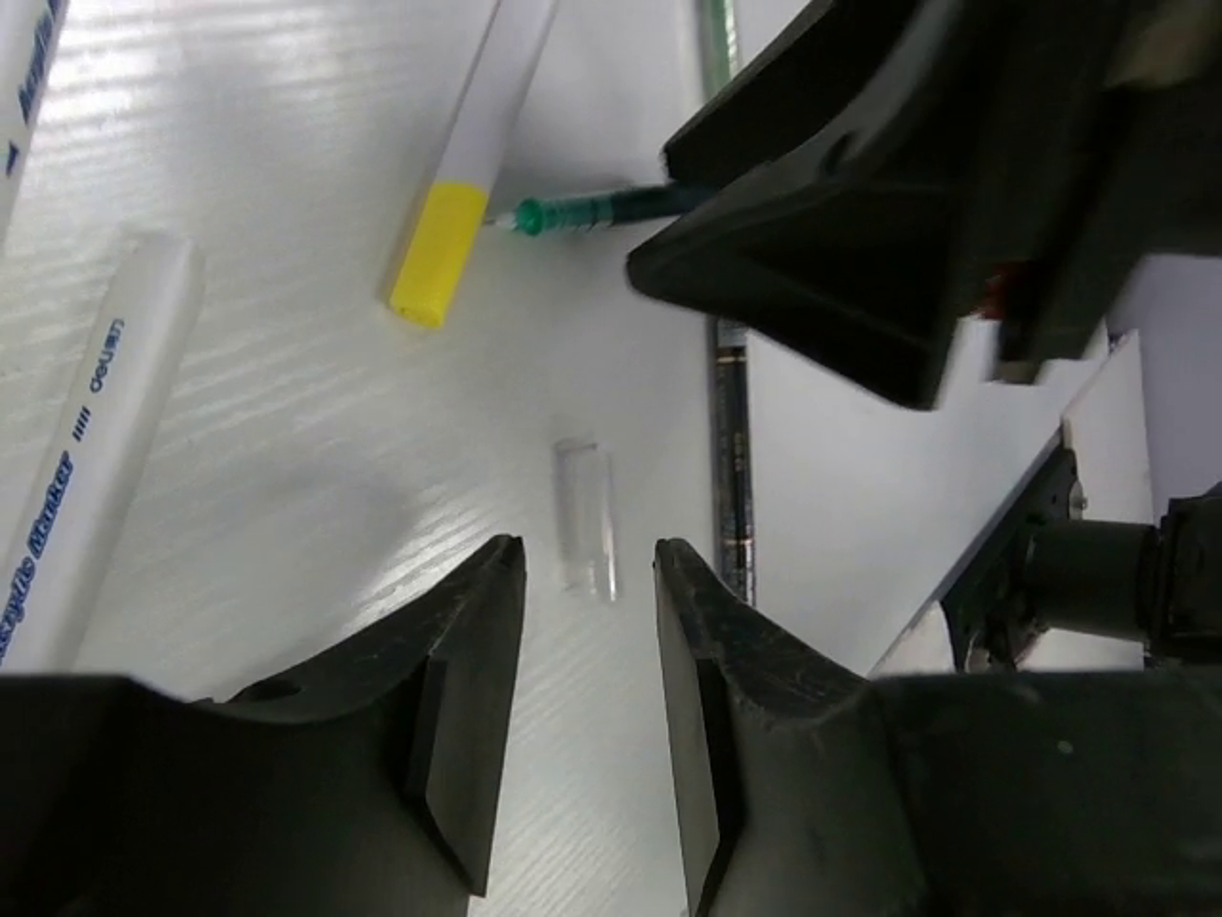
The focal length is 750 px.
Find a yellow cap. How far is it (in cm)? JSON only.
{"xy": [451, 218], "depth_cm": 15.9}
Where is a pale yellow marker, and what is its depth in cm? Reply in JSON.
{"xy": [430, 268], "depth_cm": 15.7}
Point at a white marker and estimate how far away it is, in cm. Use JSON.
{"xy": [65, 535], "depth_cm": 11.6}
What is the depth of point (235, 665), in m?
0.140
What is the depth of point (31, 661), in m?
0.114
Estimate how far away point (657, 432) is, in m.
0.218
